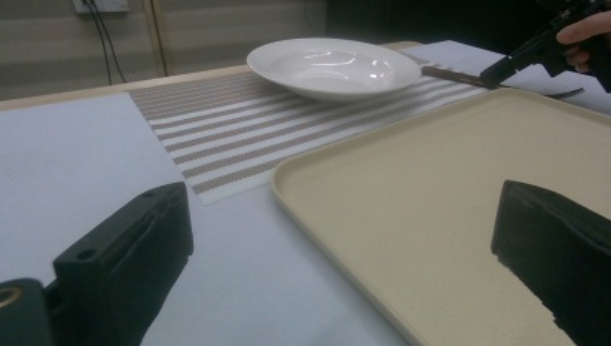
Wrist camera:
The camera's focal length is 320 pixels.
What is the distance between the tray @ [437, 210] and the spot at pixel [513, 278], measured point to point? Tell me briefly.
Straight line: 2.5in.

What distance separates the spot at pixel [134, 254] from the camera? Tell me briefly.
Estimated at 2.6in.

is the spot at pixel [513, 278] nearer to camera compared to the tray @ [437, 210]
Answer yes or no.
yes

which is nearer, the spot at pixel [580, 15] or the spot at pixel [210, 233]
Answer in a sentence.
It looks like the spot at pixel [210, 233] is nearer.

